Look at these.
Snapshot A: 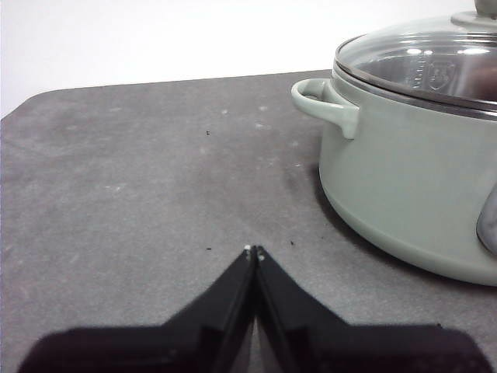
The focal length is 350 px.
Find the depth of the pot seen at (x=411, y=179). Somewhere near 22.4 cm.
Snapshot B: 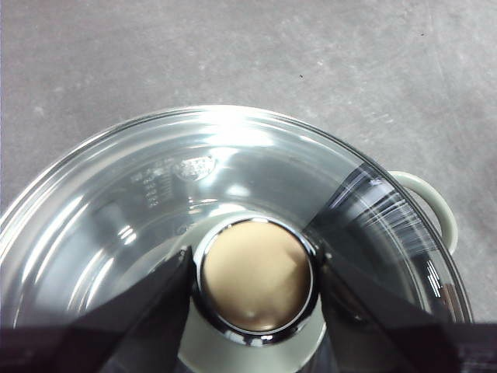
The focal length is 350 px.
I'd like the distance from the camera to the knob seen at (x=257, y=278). Close to 11.8 cm.
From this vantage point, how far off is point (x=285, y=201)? It's roughly 23.9 cm from the lens.
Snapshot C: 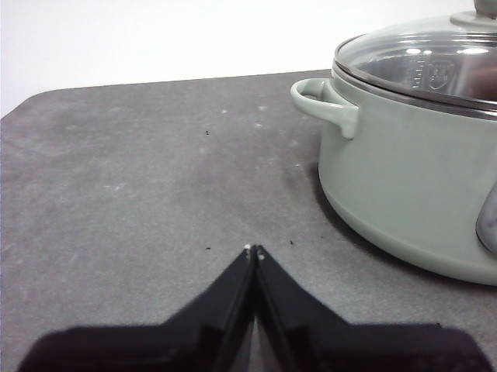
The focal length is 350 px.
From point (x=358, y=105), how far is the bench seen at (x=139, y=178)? Around 26.7 cm, point to point.
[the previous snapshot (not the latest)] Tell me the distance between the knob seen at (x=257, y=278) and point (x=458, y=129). It's about 42.5 cm.
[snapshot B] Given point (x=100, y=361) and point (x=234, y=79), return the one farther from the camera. Probably point (x=234, y=79).
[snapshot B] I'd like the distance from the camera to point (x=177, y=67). 41.8 cm or so.
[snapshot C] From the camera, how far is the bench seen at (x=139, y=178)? About 40.8 cm from the camera.
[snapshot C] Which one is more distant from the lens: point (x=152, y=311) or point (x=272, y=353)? The farther one is point (x=152, y=311).
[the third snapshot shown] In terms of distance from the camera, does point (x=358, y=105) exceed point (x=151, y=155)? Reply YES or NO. NO
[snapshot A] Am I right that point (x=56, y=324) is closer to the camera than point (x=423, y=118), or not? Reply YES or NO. NO
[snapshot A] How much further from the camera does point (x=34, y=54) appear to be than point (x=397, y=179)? Estimated 44.1 cm.
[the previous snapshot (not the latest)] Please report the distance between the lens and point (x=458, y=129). Point (x=458, y=129) sits about 44.3 cm away.
